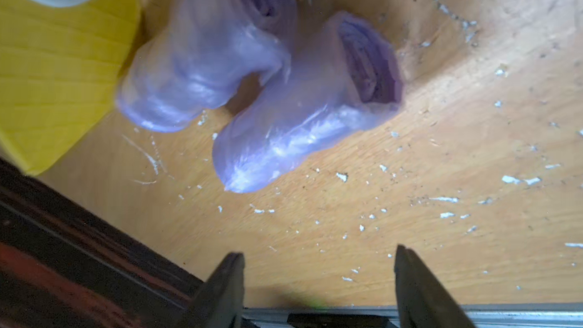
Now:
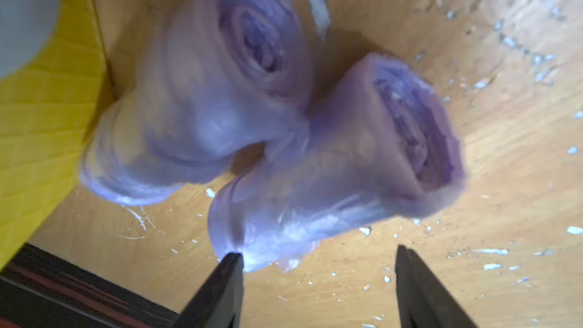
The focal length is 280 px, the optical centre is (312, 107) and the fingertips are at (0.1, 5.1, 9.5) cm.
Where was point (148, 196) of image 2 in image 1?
[169, 118]
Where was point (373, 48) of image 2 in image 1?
[344, 8]
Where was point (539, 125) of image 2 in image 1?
[472, 81]
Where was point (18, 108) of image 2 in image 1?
[79, 35]
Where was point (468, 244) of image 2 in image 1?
[425, 191]
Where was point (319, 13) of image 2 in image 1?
out of view
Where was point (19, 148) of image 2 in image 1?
[77, 68]
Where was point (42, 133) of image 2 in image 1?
[92, 60]
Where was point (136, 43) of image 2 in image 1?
out of view
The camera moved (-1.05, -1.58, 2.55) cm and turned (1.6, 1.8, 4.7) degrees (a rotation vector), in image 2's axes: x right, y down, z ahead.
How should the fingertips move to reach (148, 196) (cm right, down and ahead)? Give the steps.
Same point in image 1: (169, 118)
Lens distortion: small, but non-square pixels can throw off triangulation
Depth: about 9.9 cm
Right of the camera: about -5.9 cm
Down from the camera: about 3.0 cm
Offset = (right, down, depth) - fingertips = (-5.9, 3.0, 9.9) - (0.1, 5.1, 9.5) = (-6.0, -2.1, 0.4) cm
Between the fingers? no
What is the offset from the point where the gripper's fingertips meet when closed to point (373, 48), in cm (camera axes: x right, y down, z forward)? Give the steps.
Same point in image 1: (344, 8)
Lens distortion: small
Without the rotation = (344, 8) rotated by (-1.6, -1.8, -4.7) degrees = (327, 15)
Shift in x = 327 - 373 = -46 px
Pixels from centre = 327 - 312 = 15 px
Depth = (focal length * move right - pixels from centre * move ahead) / shift = (280 * (-1.05) - 15 * 2.55) / (-46) = (-294 - 38.25) / (-46) = -332.25 / (-46) = 7.2 cm
Right of the camera = (x - centre x) * depth / focal length = (373 - 312) * 7.2 / 280 = 1.6 cm
Down from the camera = (y - centre y) * depth / focal length = (48 - 107) * 7.2 / 280 = -1.5 cm
Offset = (right, down, depth) - fingertips = (1.6, -1.5, 7.2) - (0.1, 5.1, 9.5) = (1.5, -6.6, -2.3) cm
Between the fingers? no
